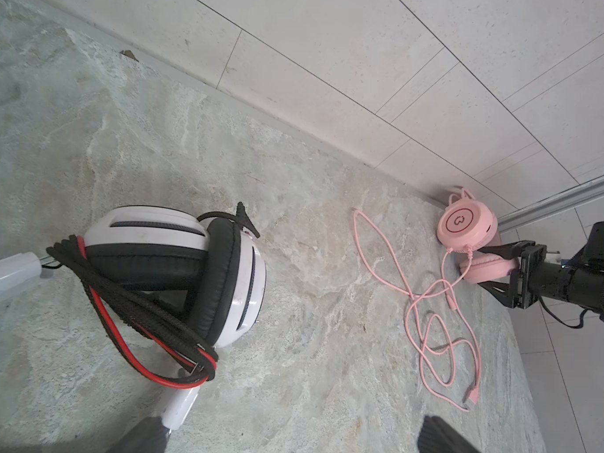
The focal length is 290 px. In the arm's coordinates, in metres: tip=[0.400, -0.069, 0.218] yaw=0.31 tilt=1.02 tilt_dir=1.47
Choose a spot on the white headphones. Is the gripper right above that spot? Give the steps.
White headphones: at (245, 274)
Spot straight below the gripper: (152, 419)
Gap right in the picture ≈ 0.028 m
Gap up in the picture ≈ 0.093 m
Picture right, in the arm's axes = (cos(yaw), sin(yaw)) = (cos(0.31), sin(0.31)) = (0.952, 0.305)
Picture up, in the arm's axes = (-sin(yaw), cos(yaw)) = (-0.305, 0.952)
Move = gap right × picture right + gap up × picture up = 0.028 × (0.952, 0.305) + 0.093 × (-0.305, 0.952) = (-0.002, 0.097) m
New position = tip + move = (0.400, -0.069) + (-0.002, 0.097) = (0.398, 0.028) m
Distance to move = √((-0.002)² + 0.097²) = 0.097 m
Lined up (within 0.02 m)? 0.097 ≥ 0.02, so no
